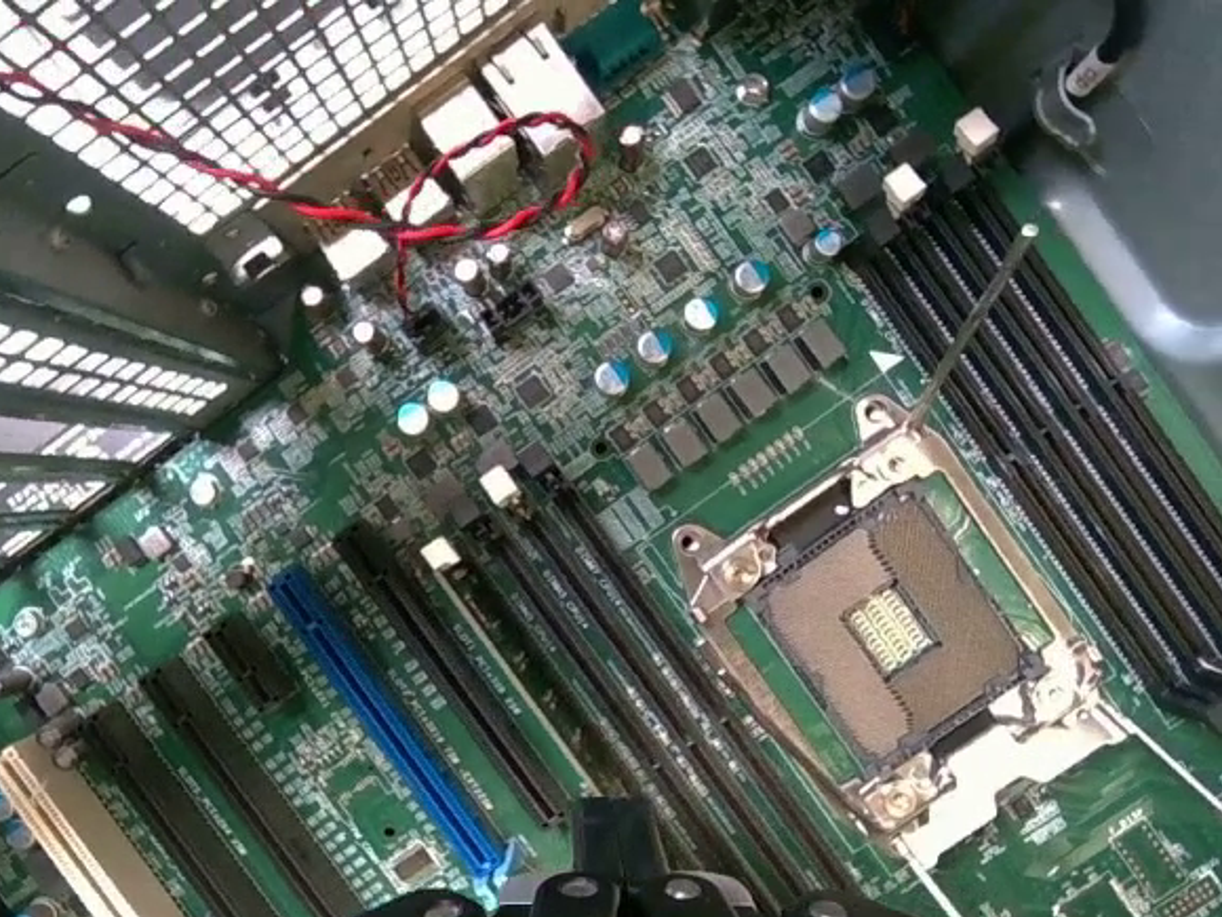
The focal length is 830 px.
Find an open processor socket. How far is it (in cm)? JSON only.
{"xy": [894, 631], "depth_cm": 20.9}
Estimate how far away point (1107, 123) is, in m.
0.178
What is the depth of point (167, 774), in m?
0.214
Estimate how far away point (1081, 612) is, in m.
0.208
